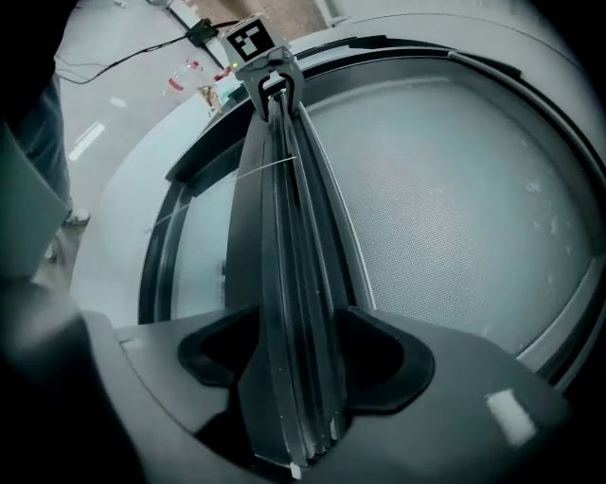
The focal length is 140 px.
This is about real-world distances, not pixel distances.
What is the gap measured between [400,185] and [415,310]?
0.557ft

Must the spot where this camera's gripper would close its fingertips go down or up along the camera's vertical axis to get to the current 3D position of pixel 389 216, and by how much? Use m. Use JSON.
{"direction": "up", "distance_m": 0.077}

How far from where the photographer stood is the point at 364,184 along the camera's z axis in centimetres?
20.9

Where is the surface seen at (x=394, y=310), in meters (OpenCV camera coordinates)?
(0.117, 0.095, 0.147)

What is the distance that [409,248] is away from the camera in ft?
0.512

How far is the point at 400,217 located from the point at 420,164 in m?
0.118

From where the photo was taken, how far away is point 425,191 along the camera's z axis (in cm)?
16.9

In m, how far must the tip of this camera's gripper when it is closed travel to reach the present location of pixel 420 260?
0.164

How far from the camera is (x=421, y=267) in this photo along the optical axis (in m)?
0.144

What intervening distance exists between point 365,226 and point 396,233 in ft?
0.138

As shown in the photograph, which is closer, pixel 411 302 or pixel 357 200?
pixel 411 302

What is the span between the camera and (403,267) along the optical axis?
0.153 m

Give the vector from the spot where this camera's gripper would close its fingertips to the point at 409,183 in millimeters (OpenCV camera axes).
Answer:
(173, -130, 74)

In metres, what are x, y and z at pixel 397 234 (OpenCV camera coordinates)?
(0.128, 0.001, 0.168)

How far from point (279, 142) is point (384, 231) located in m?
0.179

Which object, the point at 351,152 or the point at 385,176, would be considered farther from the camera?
the point at 351,152

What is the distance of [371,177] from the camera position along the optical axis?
7.93 inches

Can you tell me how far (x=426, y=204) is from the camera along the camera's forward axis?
0.163m

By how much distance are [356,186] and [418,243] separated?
124mm

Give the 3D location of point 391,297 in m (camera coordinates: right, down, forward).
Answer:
(0.112, 0.078, 0.150)

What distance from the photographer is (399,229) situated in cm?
16.9

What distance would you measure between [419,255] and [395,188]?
98mm

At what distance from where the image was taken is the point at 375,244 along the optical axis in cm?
17.7
